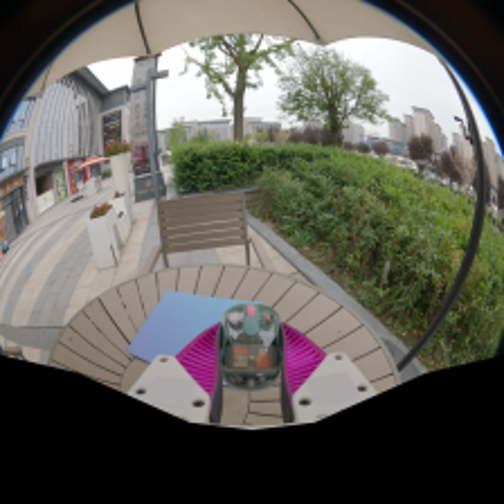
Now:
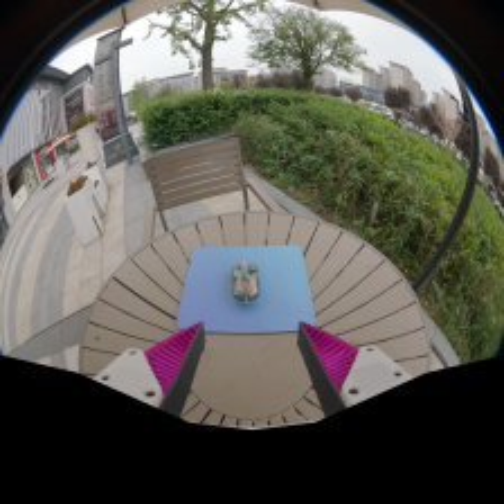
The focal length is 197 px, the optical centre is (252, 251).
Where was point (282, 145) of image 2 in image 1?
[300, 202]
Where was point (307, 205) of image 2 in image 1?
[319, 266]
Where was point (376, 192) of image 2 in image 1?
[388, 250]
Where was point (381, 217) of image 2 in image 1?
[392, 276]
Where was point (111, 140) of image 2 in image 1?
[142, 175]
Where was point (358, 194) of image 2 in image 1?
[372, 254]
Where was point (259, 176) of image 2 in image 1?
[277, 233]
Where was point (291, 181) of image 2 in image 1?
[306, 239]
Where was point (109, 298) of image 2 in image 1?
[89, 313]
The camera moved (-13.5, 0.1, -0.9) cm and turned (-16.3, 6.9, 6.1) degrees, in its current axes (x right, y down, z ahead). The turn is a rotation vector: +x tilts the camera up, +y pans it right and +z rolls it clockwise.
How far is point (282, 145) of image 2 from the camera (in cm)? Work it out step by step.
Same point in image 1: (300, 202)
Lens distortion: too large to triangulate
Depth ≈ 206.8 cm
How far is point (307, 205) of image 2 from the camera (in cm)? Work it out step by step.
Same point in image 1: (319, 266)
Lens distortion: small
Corrected for the turn = (319, 266) rotated by (16.3, -6.9, -6.1) degrees = (293, 204)
Shift in x = 293 - 307 = -14 px
Pixels from centre = 293 - 252 = 41 px
Depth = (focal length * move right - pixels from centre * move ahead) / shift = (197 * (-13.5) - 41 * (-0.9)) / (-14) = (-2659.5 - (-36.9)) / (-14) = -2622.6 / (-14) = 187.3 cm
